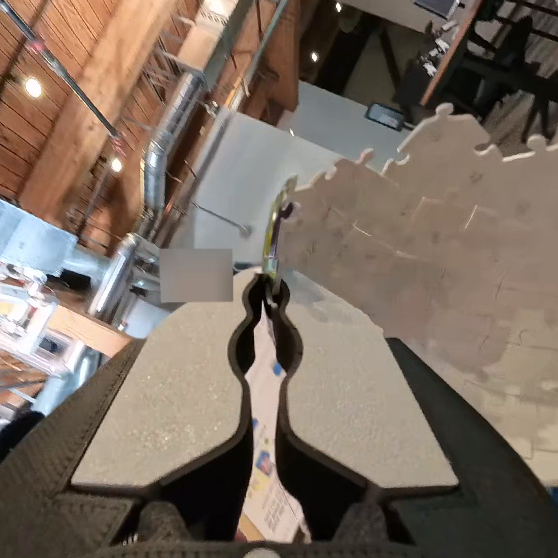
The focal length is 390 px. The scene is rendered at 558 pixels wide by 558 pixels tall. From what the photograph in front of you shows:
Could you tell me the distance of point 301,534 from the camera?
359mm

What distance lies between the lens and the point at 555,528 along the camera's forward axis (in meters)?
0.057

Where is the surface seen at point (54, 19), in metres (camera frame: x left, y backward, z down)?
(1.596, -2.841, -1.823)

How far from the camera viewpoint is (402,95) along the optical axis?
2.895m

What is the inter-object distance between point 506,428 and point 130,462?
139 mm

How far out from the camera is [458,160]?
0.510 feet

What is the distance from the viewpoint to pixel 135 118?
13.682 feet

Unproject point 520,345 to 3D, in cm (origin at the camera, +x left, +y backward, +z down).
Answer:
(-9.8, -16.1, 2.8)

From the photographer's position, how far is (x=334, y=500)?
65mm

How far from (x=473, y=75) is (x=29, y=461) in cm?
317.0

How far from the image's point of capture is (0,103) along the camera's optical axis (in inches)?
105.61

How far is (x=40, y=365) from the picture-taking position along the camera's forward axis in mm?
3032

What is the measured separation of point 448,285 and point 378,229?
0.039 metres

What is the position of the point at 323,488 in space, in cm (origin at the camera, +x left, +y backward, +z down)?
(-0.8, -6.6, 3.7)

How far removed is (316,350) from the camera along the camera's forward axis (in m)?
0.090
